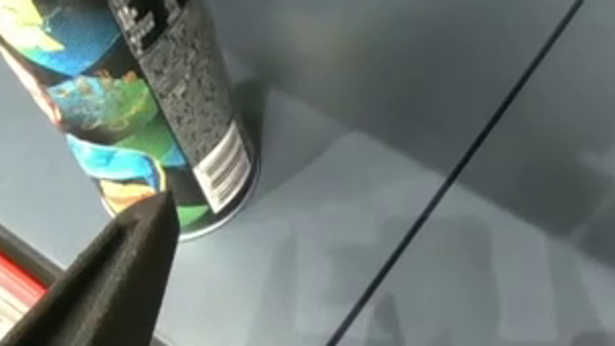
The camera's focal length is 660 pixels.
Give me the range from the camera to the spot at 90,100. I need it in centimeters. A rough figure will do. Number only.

20

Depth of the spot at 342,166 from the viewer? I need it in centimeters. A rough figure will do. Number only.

30

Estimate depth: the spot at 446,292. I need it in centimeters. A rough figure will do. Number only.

26

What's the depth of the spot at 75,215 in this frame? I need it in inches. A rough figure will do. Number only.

12

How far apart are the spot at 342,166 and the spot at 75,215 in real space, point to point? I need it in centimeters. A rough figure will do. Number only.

12

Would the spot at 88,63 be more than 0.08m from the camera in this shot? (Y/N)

Y

